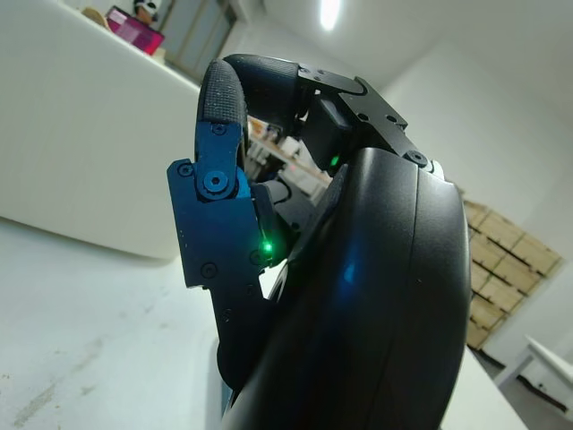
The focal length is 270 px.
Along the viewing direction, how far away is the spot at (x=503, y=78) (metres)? 2.822 m
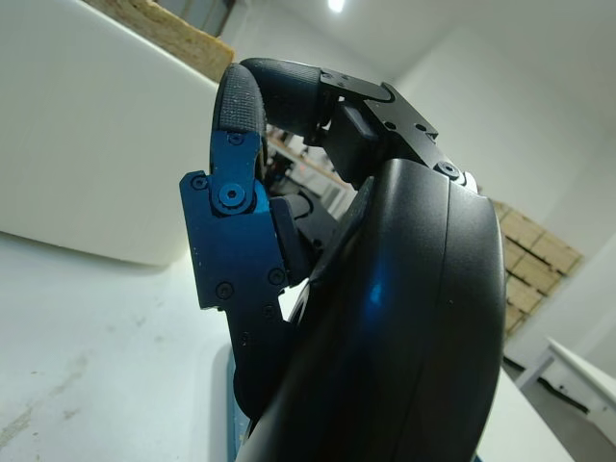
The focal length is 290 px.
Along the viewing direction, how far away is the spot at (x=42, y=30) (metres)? 0.157 m
